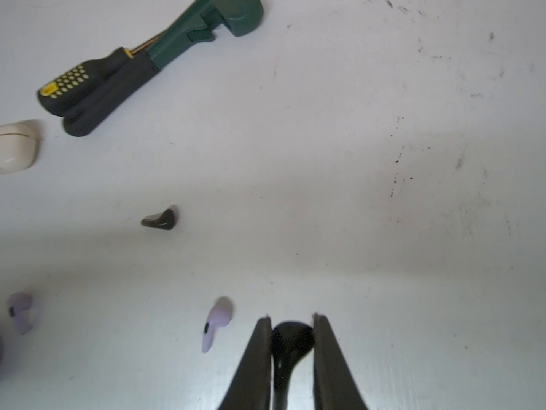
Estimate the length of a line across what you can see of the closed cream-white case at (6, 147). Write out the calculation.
Physical span ≈ 4.3 cm
Edge pixels: (3, 125), (11, 172)
Span in the image = √((11 - 3)² + (172 - 125)²) = 48 px
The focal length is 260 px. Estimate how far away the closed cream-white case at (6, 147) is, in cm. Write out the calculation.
Depth = focal length · physical span / span in the image = 260 · 4.3 / 48 = 23.3 cm
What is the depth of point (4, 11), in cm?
32.1
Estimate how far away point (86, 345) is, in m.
0.209
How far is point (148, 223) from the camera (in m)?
0.217
